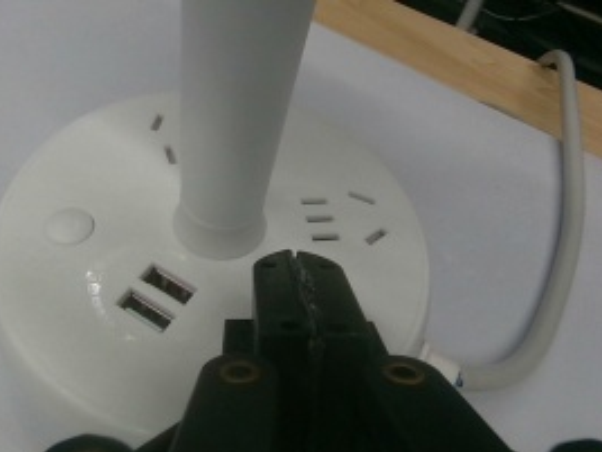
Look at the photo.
* **the round button real width:** 1 cm
* **depth of the stem:** 9 cm
* **viewer distance to the round button:** 12 cm
